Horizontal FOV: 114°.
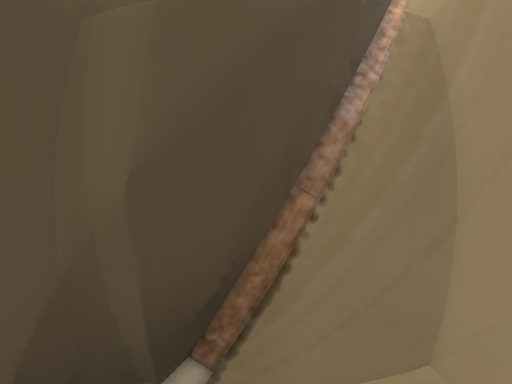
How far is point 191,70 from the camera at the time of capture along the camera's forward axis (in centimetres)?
11.0

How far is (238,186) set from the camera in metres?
0.280

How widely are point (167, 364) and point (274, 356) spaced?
506 mm

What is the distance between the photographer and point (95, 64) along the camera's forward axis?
6.4 centimetres

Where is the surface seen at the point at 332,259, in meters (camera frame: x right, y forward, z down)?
(0.037, 0.118, 0.033)

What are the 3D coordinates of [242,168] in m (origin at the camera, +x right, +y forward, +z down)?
(-0.014, 0.261, -0.024)

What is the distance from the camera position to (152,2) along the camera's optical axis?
68mm

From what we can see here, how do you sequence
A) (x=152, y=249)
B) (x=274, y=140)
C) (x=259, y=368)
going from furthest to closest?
(x=274, y=140)
(x=152, y=249)
(x=259, y=368)

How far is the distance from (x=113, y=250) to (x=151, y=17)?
4.55 inches

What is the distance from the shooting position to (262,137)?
267 mm

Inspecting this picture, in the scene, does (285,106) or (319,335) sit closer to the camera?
(319,335)

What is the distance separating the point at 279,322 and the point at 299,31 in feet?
0.778

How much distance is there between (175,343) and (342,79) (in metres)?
0.758

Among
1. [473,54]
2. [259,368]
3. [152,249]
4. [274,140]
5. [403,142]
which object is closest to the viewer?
[473,54]

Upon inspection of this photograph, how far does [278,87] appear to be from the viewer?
230 millimetres

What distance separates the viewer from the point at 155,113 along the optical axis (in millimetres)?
105

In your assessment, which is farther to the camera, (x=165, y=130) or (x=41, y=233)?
(x=165, y=130)

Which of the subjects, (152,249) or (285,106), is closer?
(152,249)

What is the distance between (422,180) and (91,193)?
0.116 metres

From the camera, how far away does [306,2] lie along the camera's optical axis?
17.4 cm

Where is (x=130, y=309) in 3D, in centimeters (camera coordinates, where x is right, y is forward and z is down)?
(-10.1, 17.5, 9.5)

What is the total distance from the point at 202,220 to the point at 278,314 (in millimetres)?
107

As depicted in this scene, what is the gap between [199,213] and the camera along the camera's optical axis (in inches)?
8.49
